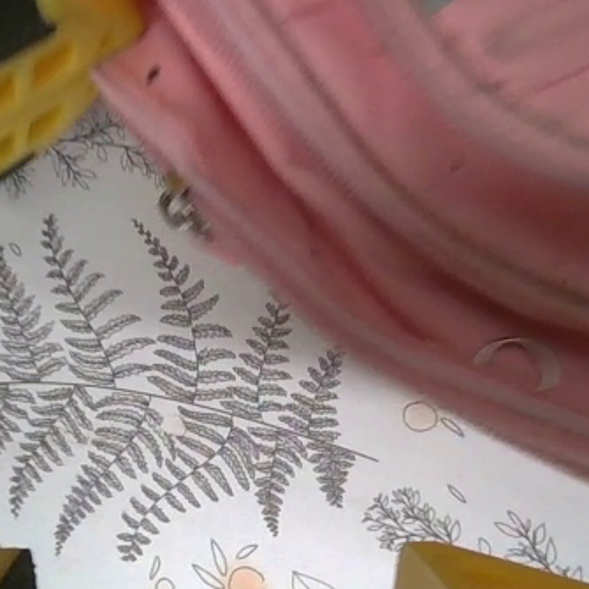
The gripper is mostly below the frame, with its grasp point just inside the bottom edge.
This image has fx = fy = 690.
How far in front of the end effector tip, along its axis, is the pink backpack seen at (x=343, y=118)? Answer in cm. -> 6.7 cm
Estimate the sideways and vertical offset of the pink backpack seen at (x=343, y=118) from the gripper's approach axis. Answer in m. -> 0.026 m right / 0.050 m up
